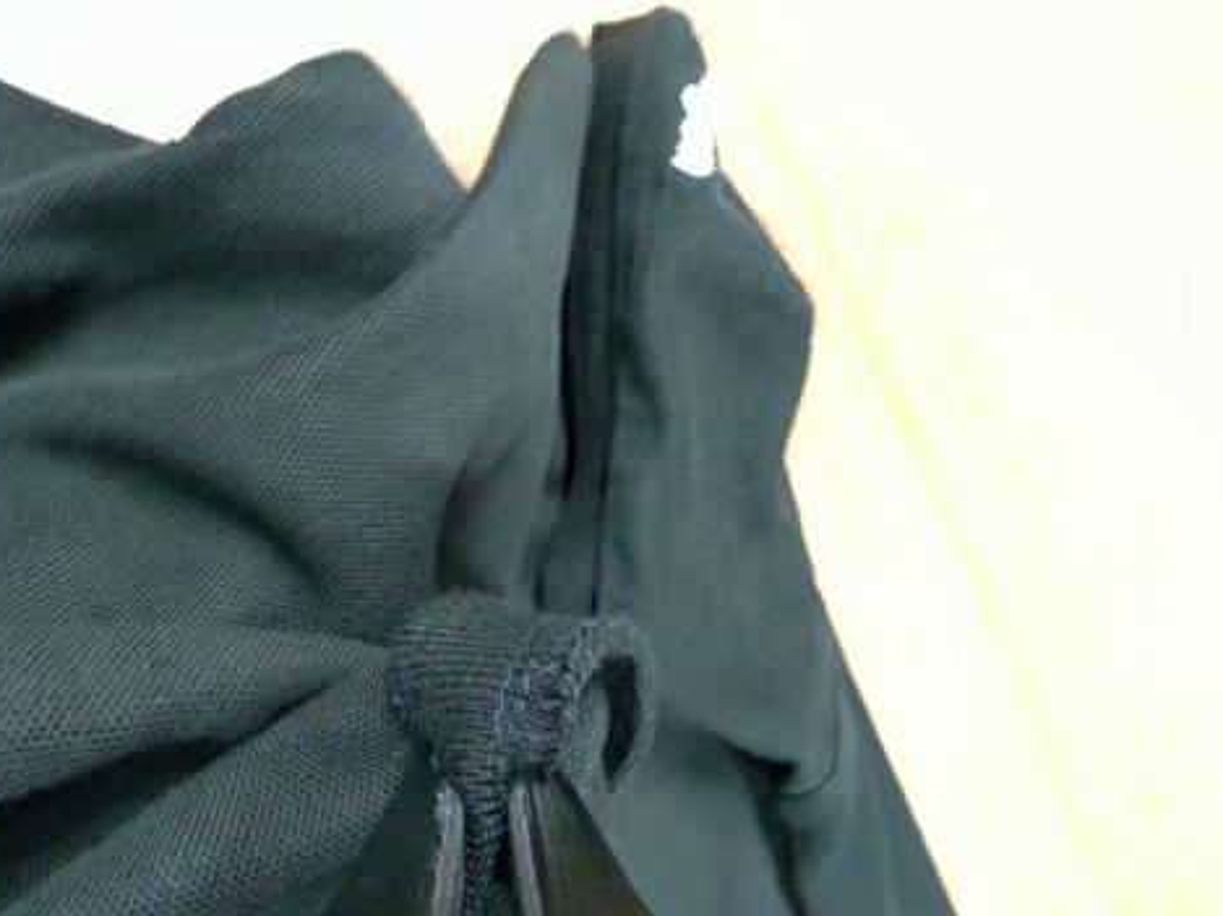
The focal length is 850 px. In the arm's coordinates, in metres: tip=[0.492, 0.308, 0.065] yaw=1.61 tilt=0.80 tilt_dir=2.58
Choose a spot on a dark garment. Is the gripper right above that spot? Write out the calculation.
Dark garment: pixel (228, 447)
Where the gripper would land: (304, 721)
Error right in the image ≈ -0.030 m
Error up in the image ≈ 0.037 m
Image right, in the arm's axes = (cos(yaw), sin(yaw)) = (cos(1.61), sin(1.61)) = (-0.039, 0.999)
Image up, in the arm's axes = (-sin(yaw), cos(yaw)) = (-0.999, -0.039)
Move = error right * image right + error up * image up = -0.030 * (-0.039, 0.999) + 0.037 * (-0.999, -0.039) = (-0.036, -0.031) m
New position = tip + move = (0.492, 0.308) + (-0.036, -0.031) = (0.456, 0.277) m
Length of the move = sqrt((-0.036)^2 + (-0.031)^2) = 0.048 m
Lined up (within 0.02 m)? 0.048 >= 0.02, so no
